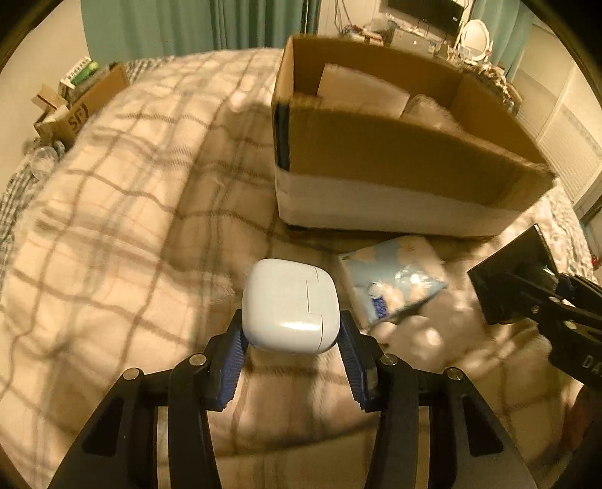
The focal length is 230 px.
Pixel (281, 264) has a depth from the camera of 112 millimeters.
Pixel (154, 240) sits 138 millimeters from the camera.
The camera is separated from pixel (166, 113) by 184 millimeters.
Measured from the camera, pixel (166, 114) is 184 millimeters away.
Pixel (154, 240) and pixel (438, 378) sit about 177 millimeters from each other.
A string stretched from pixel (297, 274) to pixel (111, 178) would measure 166 millimeters.
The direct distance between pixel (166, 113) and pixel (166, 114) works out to 1 millimeter.
